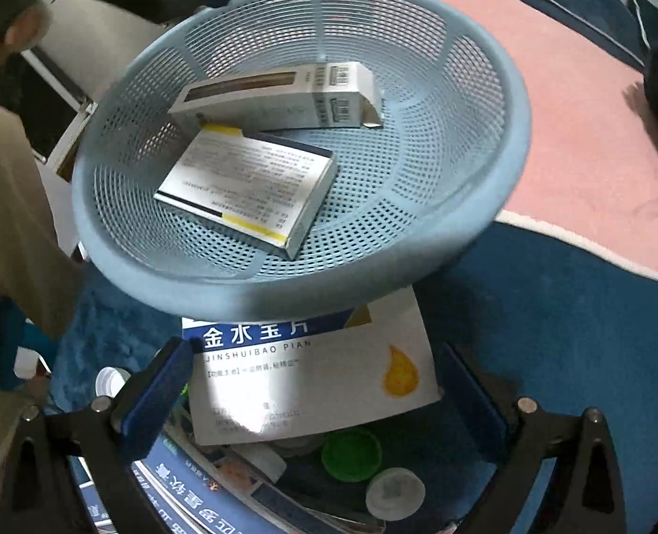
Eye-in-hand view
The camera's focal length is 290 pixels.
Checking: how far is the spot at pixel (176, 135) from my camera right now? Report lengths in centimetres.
17.6 centimetres.
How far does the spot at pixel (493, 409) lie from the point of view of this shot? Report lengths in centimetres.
6.9 centimetres.
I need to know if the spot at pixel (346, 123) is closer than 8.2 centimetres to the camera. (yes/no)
No.
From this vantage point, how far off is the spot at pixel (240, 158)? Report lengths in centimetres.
16.0 centimetres.
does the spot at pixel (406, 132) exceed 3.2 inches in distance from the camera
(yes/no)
Yes.
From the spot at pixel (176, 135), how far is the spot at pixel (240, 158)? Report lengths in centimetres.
6.8 centimetres.
